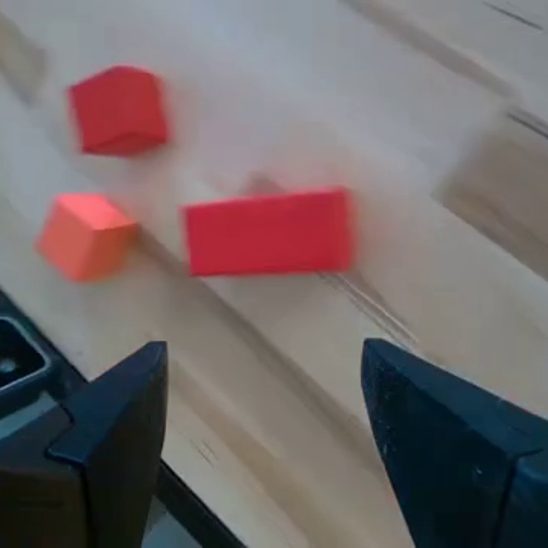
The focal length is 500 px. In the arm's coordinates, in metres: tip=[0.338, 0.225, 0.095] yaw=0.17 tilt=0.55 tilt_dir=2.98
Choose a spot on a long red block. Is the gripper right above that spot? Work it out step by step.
Long red block: pixel (268, 232)
Going straight down, the gripper lands at: (380, 281)
Error right in the picture ≈ -0.034 m
Error up in the picture ≈ 0.020 m
Picture right, in the arm's axes = (cos(yaw), sin(yaw)) = (cos(0.17), sin(0.17)) = (0.986, 0.169)
Picture up, in the arm's axes = (-sin(yaw), cos(yaw)) = (-0.169, 0.986)
Move = error right × picture right + error up × picture up = -0.034 × (0.986, 0.169) + 0.020 × (-0.169, 0.986) = (-0.037, 0.014) m
Goal = tip + move = (0.338, 0.225) + (-0.037, 0.014) = (0.301, 0.239) m
Length of the move = √((-0.037)² + 0.014²) = 0.040 m
Lined up (within 0.02 m)? 0.040 ≥ 0.02, so no
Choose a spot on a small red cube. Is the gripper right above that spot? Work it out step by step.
Small red cube: pixel (117, 110)
Going straight down, the gripper lands at: (380, 281)
Error right in the picture ≈ -0.099 m
Error up in the picture ≈ 0.067 m
Picture right, in the arm's axes = (cos(yaw), sin(yaw)) = (cos(0.17), sin(0.17)) = (0.986, 0.169)
Picture up, in the arm's axes = (-sin(yaw), cos(yaw)) = (-0.169, 0.986)
Move = error right × picture right + error up × picture up = -0.099 × (0.986, 0.169) + 0.067 × (-0.169, 0.986) = (-0.109, 0.049) m
Goal = tip + move = (0.338, 0.225) + (-0.109, 0.049) = (0.229, 0.274) m
Length of the move = √((-0.109)² + 0.049²) = 0.120 m
Lined up (within 0.02 m)? 0.120 ≥ 0.02, so no
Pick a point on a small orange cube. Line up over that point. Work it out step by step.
Small orange cube: pixel (87, 236)
Going straight down, the gripper lands at: (380, 281)
Error right in the picture ≈ -0.119 m
Error up in the picture ≈ 0.014 m
Picture right, in the arm's axes = (cos(yaw), sin(yaw)) = (cos(0.17), sin(0.17)) = (0.986, 0.169)
Picture up, in the arm's axes = (-sin(yaw), cos(yaw)) = (-0.169, 0.986)
Move = error right × picture right + error up × picture up = -0.119 × (0.986, 0.169) + 0.014 × (-0.169, 0.986) = (-0.120, -0.006) m
Goal = tip + move = (0.338, 0.225) + (-0.120, -0.006) = (0.218, 0.219) m
Length of the move = √((-0.120)² + (-0.006)²) = 0.120 m
Lined up before moving (within 0.02 m)? 0.120 ≥ 0.02, so no
